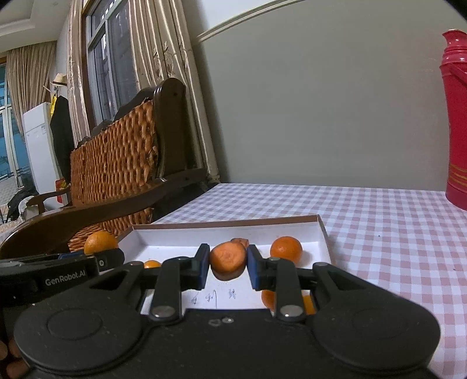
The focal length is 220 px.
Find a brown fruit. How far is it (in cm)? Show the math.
Location: (227, 258)
Edges: (227, 241), (227, 280)
Span in the image = 280 - 241 = 39 px
Real span ~ 2.4 cm
Depth = focal length * real span / span in the image = 220 * 2.4 / 39 = 13.5 cm
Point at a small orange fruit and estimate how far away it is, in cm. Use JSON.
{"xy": [99, 241], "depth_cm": 19.3}
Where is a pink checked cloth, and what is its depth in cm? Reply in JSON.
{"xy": [401, 240], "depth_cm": 24.5}
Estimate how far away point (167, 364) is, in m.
0.04
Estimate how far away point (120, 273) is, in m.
0.08
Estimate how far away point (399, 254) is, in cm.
22.1
